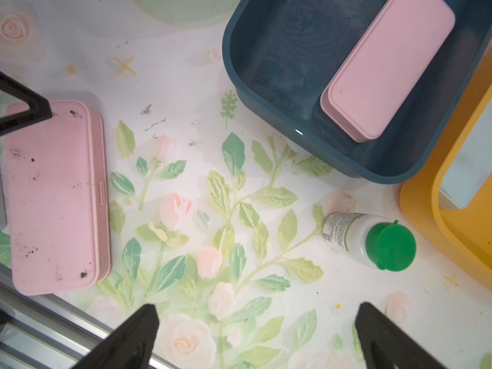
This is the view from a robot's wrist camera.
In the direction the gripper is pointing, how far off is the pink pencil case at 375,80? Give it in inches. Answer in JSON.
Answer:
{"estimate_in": 9.1}
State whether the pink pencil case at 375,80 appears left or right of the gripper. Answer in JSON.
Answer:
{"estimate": "right"}
